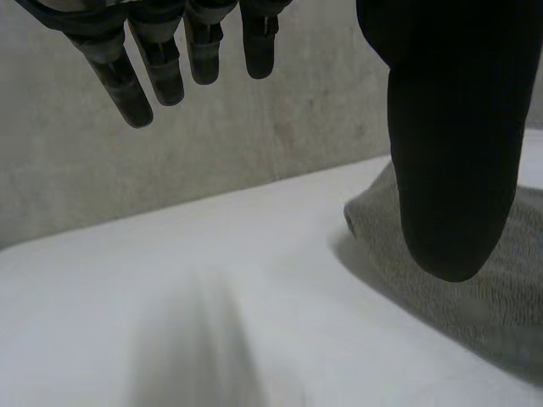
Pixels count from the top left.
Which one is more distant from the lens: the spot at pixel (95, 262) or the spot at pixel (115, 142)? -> the spot at pixel (115, 142)
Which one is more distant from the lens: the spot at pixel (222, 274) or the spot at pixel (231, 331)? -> the spot at pixel (222, 274)
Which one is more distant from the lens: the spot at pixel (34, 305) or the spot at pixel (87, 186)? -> the spot at pixel (87, 186)
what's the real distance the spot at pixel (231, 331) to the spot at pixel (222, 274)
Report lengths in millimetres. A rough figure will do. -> 108 mm
